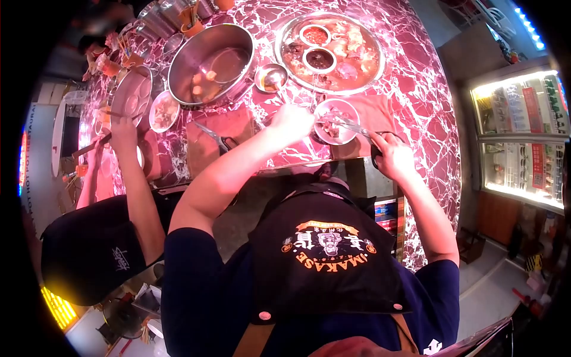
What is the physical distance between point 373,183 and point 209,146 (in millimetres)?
1263

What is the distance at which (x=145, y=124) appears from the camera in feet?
1.836

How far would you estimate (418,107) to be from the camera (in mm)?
604

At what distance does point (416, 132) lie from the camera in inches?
24.20

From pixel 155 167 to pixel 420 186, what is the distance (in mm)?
949

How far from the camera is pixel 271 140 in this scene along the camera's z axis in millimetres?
353

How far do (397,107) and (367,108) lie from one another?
0.469 ft

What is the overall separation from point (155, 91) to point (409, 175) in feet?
3.125

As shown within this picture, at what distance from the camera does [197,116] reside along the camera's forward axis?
60.0 cm

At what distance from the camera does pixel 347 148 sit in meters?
0.617

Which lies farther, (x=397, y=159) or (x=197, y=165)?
(x=197, y=165)

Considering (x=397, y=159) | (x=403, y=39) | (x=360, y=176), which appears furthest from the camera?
(x=360, y=176)

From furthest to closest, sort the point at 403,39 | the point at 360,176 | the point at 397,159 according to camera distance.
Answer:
the point at 360,176, the point at 403,39, the point at 397,159

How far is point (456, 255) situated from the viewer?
281mm

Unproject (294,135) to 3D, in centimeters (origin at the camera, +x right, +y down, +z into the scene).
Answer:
(-1.1, -9.4, 36.0)

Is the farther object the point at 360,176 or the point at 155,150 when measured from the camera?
the point at 360,176

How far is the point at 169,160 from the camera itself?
616 mm

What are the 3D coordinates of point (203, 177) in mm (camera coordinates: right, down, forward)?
(-185, -8, 315)

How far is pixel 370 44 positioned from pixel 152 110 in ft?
3.145

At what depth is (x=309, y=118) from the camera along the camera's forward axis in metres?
0.368

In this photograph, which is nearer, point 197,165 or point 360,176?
point 197,165

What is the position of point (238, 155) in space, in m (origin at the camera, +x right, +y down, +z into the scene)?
(-0.116, -0.048, 0.326)

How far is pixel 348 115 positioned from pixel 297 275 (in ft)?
1.704
